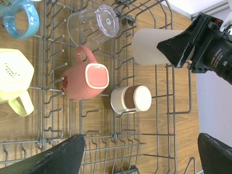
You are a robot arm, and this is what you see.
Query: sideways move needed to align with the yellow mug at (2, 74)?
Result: 7.1 inches to the left
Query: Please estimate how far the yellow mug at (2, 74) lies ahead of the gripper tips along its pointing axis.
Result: Roughly 4.8 inches
